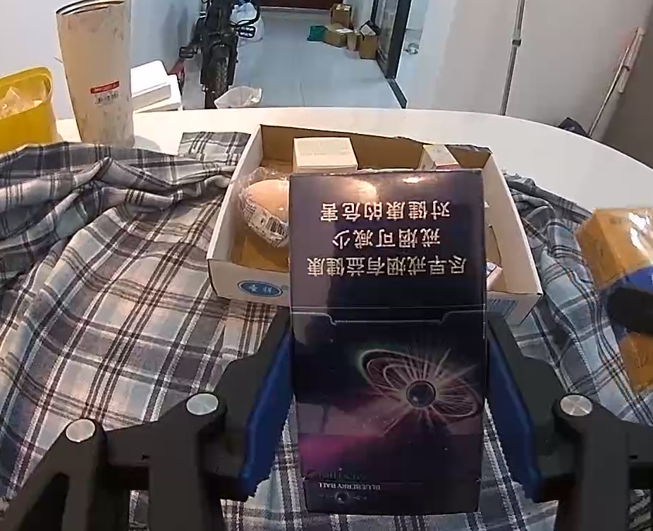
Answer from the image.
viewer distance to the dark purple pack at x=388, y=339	10.5cm
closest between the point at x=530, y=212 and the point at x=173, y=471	the point at x=173, y=471
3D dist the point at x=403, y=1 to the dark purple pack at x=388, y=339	266.0cm
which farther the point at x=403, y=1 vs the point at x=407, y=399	the point at x=403, y=1
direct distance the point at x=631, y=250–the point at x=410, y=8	260.1cm
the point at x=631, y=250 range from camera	15.2cm
